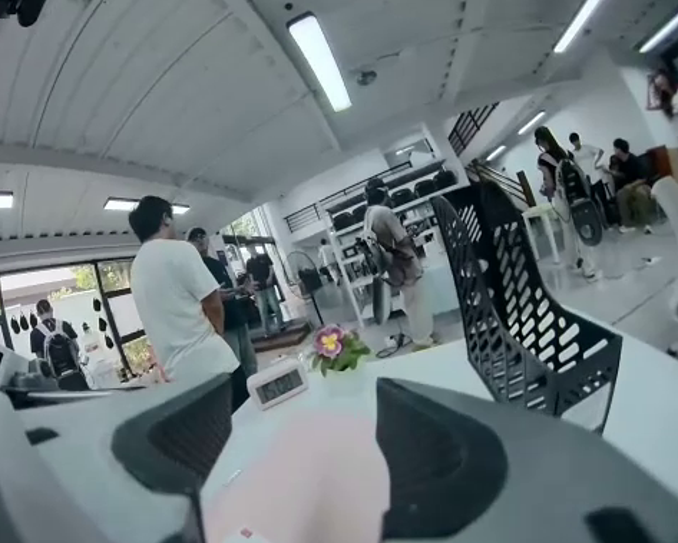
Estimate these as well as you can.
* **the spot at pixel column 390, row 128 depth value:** 3.10 m
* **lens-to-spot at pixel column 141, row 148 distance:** 1.48 m
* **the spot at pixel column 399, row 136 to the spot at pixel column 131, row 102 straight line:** 3.53 m
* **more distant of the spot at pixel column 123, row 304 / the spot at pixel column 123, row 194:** the spot at pixel column 123, row 304
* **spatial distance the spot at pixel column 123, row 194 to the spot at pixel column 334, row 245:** 3.02 m
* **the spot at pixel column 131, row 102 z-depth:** 0.98 m
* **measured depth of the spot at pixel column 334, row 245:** 3.15 m
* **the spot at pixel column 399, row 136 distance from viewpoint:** 3.21 m
